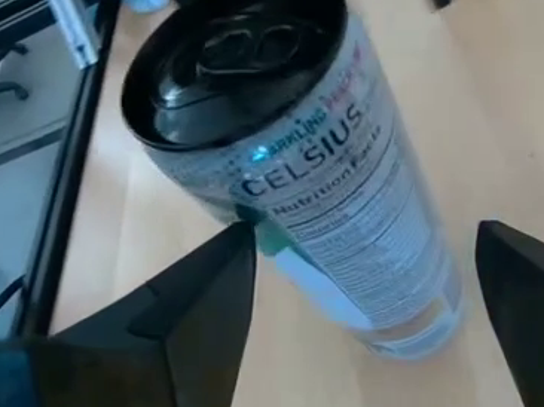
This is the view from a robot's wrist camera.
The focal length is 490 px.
The end effector points straight at the can seen at (296, 176) after shifting 2 centimeters left and 2 centimeters up.
